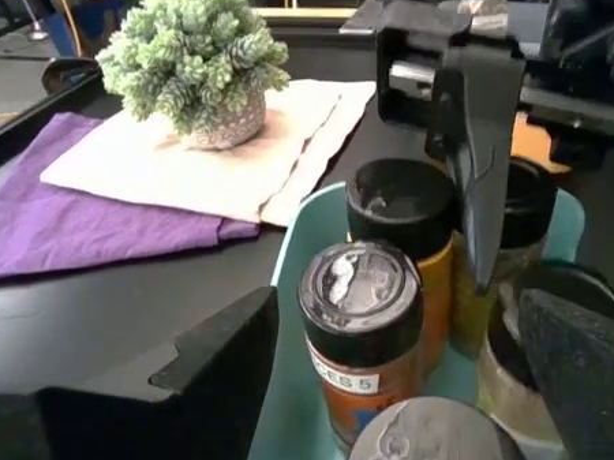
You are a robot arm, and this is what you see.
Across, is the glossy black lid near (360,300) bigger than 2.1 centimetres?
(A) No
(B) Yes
B

